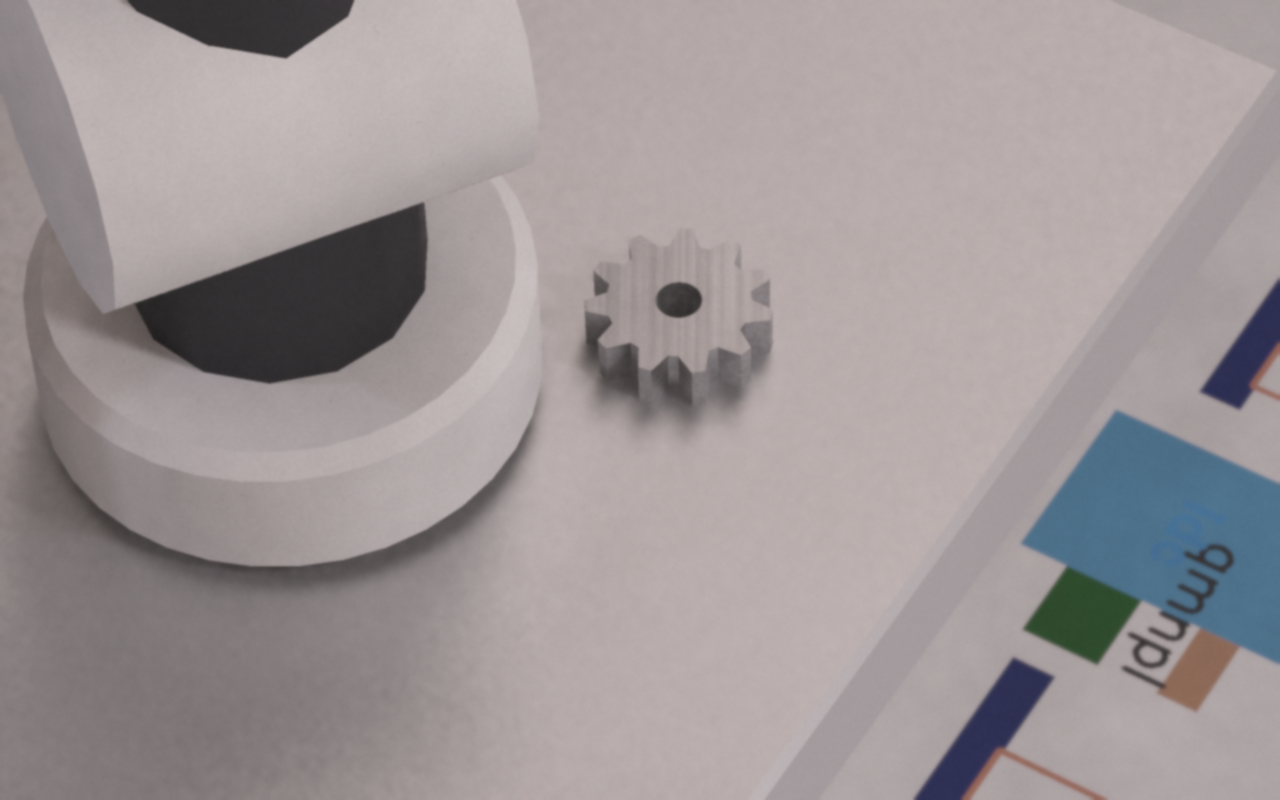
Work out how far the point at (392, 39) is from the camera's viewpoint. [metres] approx. 0.881 m
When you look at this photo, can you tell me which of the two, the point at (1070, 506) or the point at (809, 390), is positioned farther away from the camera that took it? the point at (1070, 506)
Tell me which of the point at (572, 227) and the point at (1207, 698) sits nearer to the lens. the point at (572, 227)
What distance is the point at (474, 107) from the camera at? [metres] approx. 0.893 m
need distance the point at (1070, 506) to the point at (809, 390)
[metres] approx. 0.805 m
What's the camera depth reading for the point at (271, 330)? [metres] approx. 0.931 m
